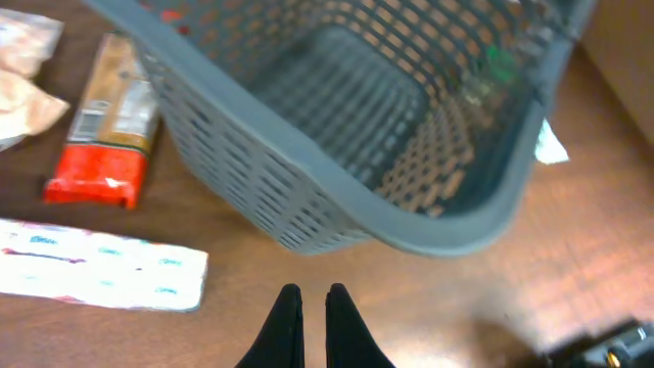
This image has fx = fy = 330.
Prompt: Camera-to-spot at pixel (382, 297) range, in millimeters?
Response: about 428 millimeters

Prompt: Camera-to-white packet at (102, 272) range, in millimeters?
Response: about 288 millimeters

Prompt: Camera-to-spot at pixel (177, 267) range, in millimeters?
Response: about 304 millimeters

